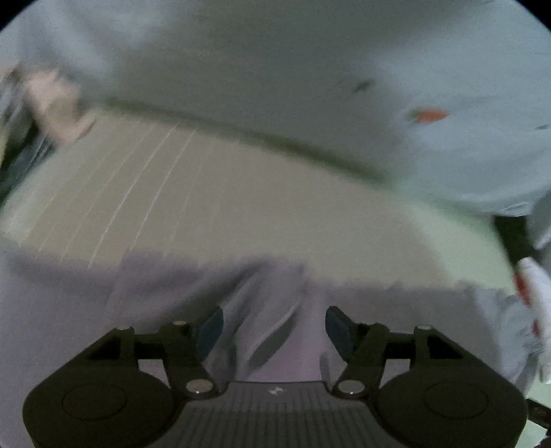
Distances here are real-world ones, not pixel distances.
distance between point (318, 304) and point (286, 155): 11.1 inches
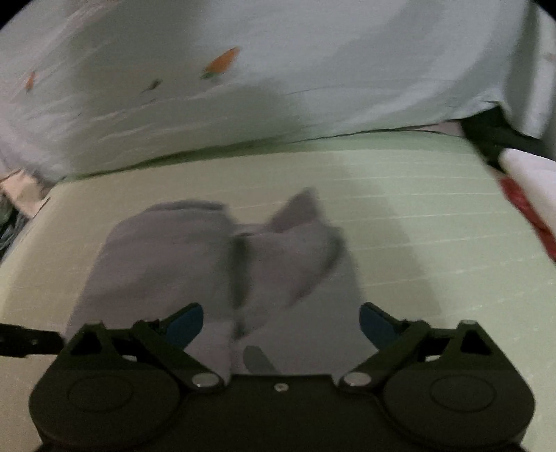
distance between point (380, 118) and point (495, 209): 10.2 inches
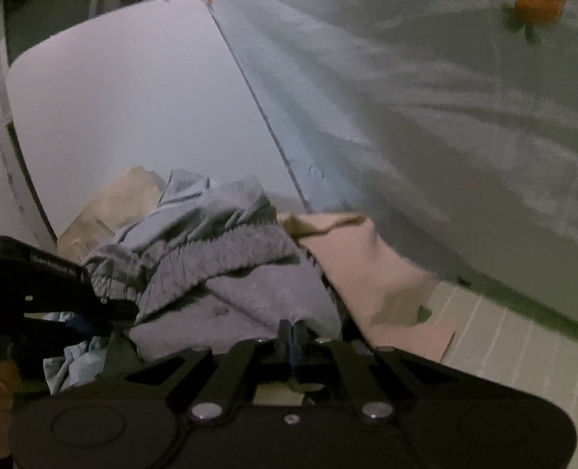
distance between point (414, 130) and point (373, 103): 2.4 inches
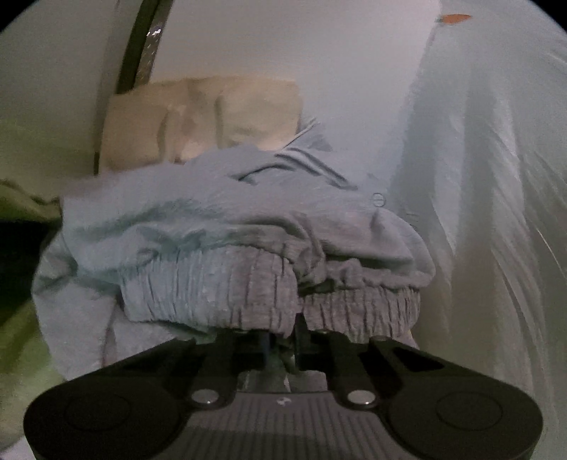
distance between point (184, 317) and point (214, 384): 3.9 inches
